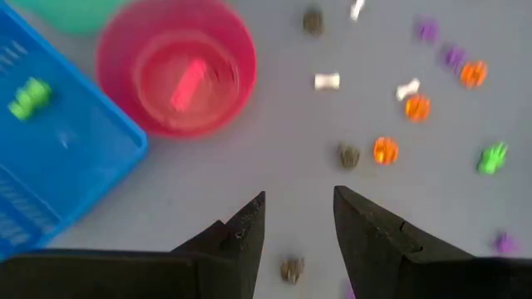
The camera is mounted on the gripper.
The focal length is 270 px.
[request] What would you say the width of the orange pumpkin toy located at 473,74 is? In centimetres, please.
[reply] 2.8
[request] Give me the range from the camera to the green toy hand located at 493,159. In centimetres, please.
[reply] 27.3
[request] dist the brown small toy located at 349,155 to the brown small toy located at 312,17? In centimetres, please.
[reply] 13.8
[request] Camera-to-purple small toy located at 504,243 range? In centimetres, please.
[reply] 27.3
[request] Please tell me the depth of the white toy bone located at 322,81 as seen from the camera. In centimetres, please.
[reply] 26.3
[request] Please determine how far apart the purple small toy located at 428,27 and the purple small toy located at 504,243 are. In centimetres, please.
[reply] 23.9
